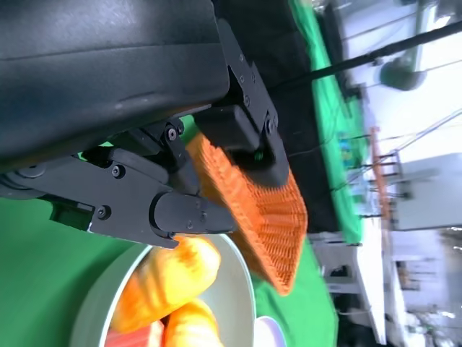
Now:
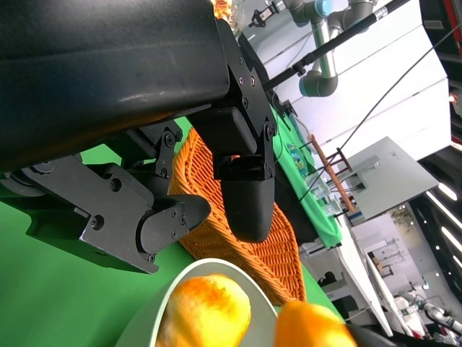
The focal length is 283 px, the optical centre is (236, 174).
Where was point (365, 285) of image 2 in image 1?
[374, 290]
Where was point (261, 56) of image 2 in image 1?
[350, 27]
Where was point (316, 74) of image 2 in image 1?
[403, 64]
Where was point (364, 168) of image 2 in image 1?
[418, 178]
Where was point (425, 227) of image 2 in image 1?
out of view
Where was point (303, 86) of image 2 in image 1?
[384, 73]
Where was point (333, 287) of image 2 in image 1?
[343, 280]
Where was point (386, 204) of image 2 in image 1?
[428, 222]
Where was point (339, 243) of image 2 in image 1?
[360, 244]
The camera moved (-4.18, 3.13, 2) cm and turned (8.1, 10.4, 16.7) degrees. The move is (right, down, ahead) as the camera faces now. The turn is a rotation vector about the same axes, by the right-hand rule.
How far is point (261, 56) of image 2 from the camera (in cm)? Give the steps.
Same point in image 1: (350, 27)
Lens distortion: small
Corrected for the turn = (350, 27) rotated by (-8.1, -10.4, -16.7) degrees = (253, 63)
Disparity in x = 253 - 261 = -8 px, too small to triangulate
Depth by eye: about 176.4 cm
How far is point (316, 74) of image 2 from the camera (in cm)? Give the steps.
Same point in image 1: (403, 64)
Lens distortion: small
Corrected for the turn = (403, 64) rotated by (-8.1, -10.4, -16.7) degrees = (307, 83)
Disparity in x = 307 - 316 = -9 px, too small to triangulate
Depth by eye: about 145.4 cm
